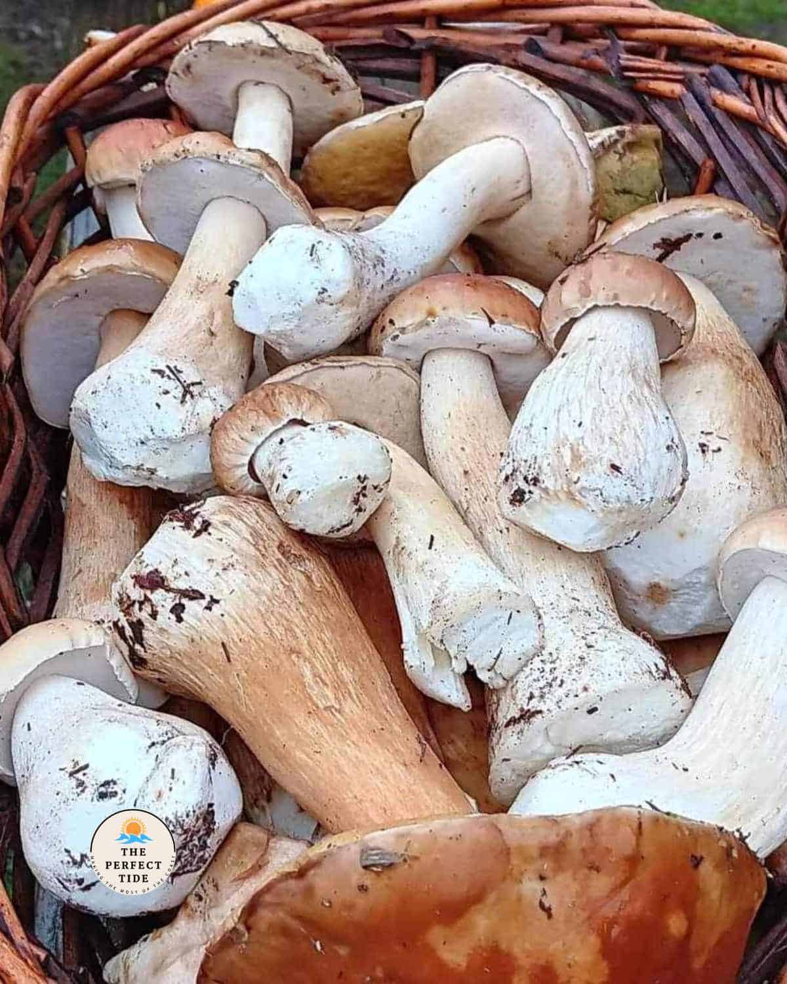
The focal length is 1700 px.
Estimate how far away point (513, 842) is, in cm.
42.5
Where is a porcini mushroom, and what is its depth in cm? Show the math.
Position in the image: (564, 590)
Edge pixels: (438, 353), (611, 751)
Apparent span = sqrt((611 - 438)**2 + (751 - 353)**2) = 434 px
Physical span ~ 13.1 cm
Depth = focal length * physical span / apparent span = 1700 * 13.1 / 434 = 51.3 cm
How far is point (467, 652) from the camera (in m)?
0.512
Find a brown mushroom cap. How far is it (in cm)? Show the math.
Position in the image: (547, 159)
Edge pixels: (462, 68), (572, 261)
Apparent span = sqrt((572 - 462)**2 + (261 - 68)**2) = 222 px
Physical span ~ 8.0 cm
Depth = focal length * physical span / apparent span = 1700 * 8.0 / 222 = 61.3 cm
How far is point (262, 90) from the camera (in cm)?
64.7
